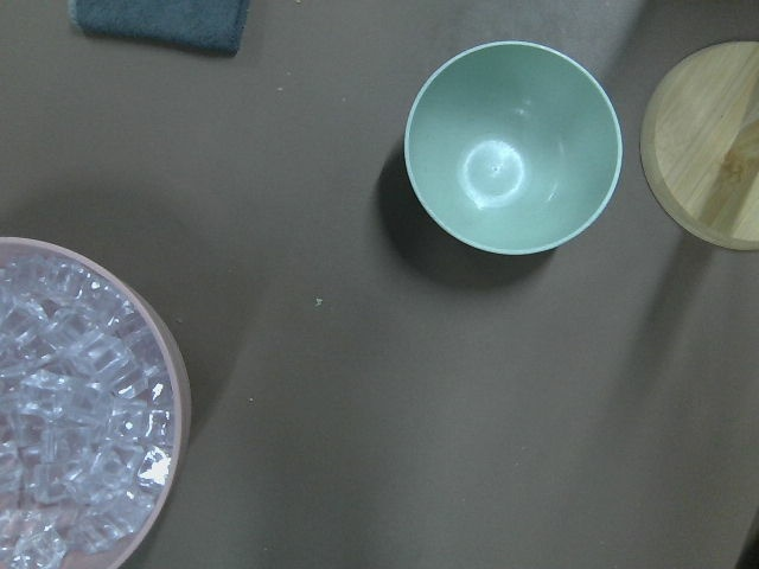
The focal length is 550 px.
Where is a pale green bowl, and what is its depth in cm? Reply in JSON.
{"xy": [515, 136], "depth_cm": 38.3}
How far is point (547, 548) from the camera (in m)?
0.38
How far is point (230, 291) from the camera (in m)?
0.39
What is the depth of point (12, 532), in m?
0.33
